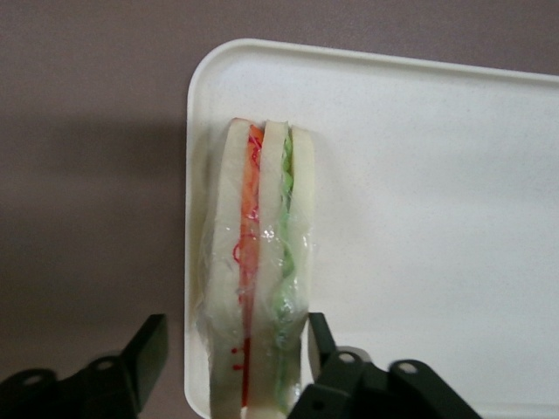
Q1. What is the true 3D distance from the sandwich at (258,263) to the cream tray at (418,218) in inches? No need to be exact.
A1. about 5 inches

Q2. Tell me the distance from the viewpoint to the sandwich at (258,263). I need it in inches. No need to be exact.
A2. about 5 inches

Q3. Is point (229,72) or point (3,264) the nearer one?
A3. point (229,72)

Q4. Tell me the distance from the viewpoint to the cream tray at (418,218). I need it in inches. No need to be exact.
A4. about 9 inches

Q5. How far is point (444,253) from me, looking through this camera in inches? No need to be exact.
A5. about 9 inches

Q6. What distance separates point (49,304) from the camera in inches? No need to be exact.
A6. about 9 inches

